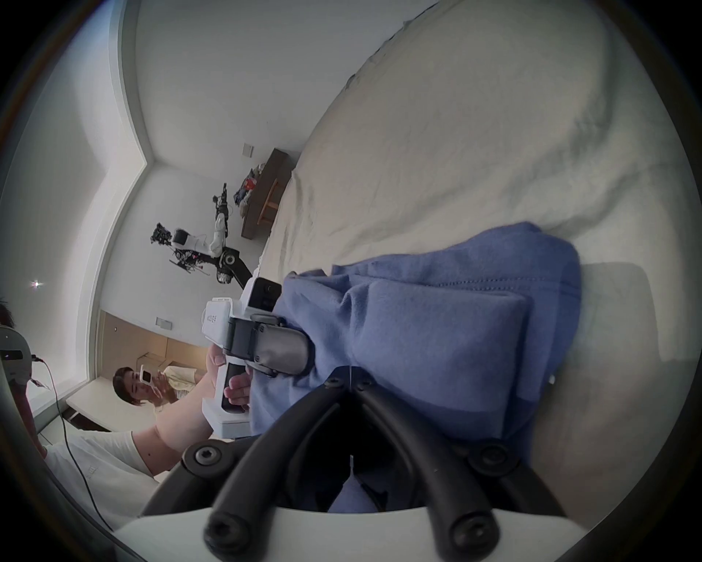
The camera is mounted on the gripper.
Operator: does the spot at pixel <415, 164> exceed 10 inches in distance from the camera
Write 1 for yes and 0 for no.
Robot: 0
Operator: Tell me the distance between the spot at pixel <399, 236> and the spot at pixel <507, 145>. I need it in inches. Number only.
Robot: 4.0
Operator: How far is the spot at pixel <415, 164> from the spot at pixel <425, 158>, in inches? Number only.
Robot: 0.5
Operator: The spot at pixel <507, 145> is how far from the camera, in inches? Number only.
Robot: 3.2
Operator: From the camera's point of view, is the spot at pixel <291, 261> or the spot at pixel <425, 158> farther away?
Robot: spot at pixel <291, 261>
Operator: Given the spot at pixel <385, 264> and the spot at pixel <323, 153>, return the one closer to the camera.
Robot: spot at pixel <385, 264>
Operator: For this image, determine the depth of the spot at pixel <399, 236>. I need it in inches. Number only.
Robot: 6.0
